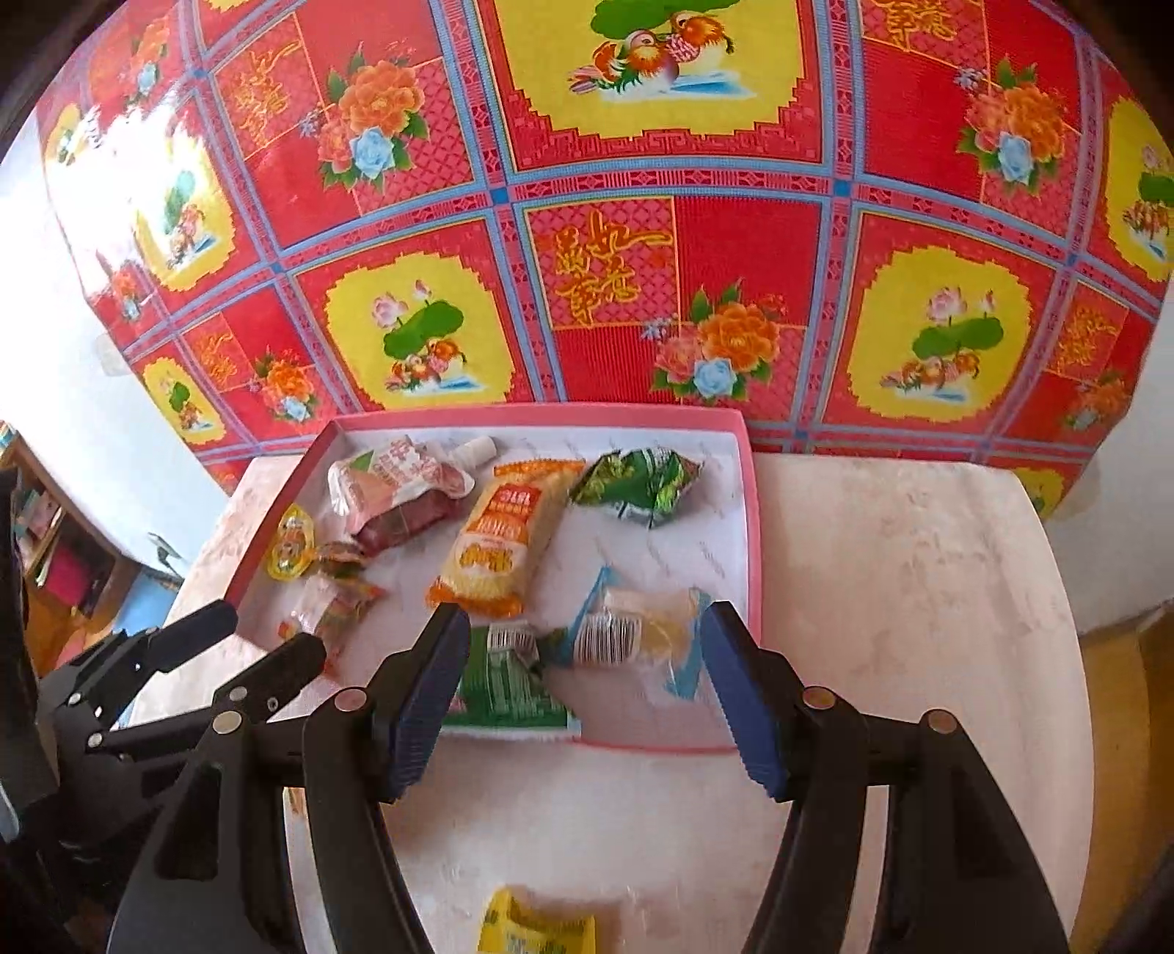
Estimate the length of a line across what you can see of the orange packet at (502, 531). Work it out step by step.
Real size ~ 4.1 cm
Edges: (468, 516), (544, 550)
Apparent size = sqrt((544 - 468)**2 + (550 - 516)**2) = 83 px
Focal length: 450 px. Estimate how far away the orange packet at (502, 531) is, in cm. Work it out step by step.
Distance from the camera = focal length * real size / apparent size = 450 * 4.1 / 83 = 22.2 cm
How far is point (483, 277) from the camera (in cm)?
19.6
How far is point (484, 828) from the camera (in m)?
0.14
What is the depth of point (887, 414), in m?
0.22
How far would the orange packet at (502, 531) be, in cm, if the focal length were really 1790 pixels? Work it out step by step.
Distance from the camera = focal length * real size / apparent size = 1790 * 4.1 / 83 = 88.4 cm
